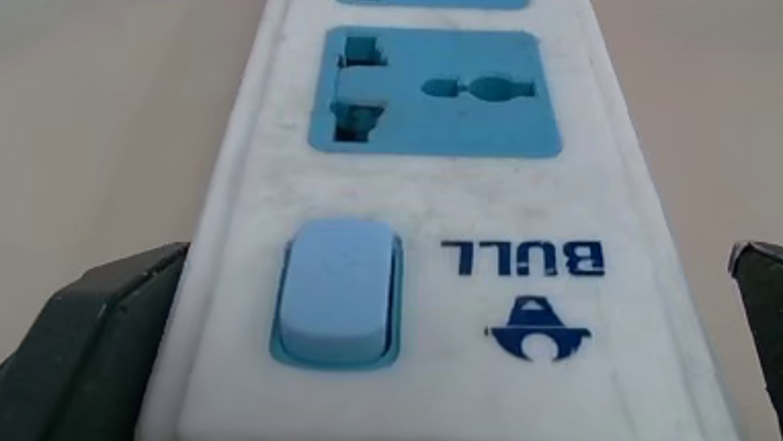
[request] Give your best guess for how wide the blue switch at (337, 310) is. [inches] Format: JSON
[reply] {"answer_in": 0.5}
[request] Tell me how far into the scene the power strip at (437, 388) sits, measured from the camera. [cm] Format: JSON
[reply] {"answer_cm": 7.4}
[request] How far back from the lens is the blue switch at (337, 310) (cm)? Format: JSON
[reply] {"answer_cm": 7.8}
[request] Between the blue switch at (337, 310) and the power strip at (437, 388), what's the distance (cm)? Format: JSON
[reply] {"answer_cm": 1.2}
